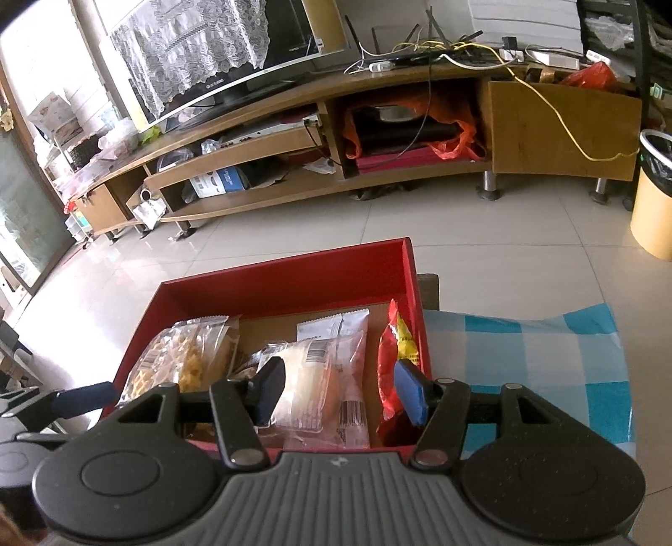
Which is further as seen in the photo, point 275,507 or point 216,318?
point 216,318

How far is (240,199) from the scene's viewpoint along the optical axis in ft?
3.12

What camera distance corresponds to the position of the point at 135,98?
2.821ft

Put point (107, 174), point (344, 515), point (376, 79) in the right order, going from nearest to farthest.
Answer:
1. point (344, 515)
2. point (376, 79)
3. point (107, 174)

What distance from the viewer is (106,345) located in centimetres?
86.8

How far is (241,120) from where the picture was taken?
0.71 metres

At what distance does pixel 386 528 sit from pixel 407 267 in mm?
231

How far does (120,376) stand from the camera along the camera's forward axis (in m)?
0.24

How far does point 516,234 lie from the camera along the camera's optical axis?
0.69 m

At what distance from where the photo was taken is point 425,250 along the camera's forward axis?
0.74m

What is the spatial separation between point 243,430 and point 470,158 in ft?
2.71

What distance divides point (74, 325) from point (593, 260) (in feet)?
6.28

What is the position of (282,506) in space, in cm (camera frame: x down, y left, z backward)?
(3.6, 0.9, -4.3)

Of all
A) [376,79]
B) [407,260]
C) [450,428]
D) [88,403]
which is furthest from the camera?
[376,79]

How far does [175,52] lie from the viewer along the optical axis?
72.2 cm

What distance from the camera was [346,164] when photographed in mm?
802

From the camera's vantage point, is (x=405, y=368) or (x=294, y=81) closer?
(x=405, y=368)

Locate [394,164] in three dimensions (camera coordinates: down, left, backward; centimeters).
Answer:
(-33.4, -14.5, -76.1)

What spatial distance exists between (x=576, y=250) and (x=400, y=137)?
0.53 m

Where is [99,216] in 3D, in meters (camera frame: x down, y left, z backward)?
(-0.394, 1.247, -1.250)

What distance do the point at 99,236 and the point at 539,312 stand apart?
2.42 m

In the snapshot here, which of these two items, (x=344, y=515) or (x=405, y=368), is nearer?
(x=344, y=515)

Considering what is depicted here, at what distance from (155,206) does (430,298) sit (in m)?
1.17
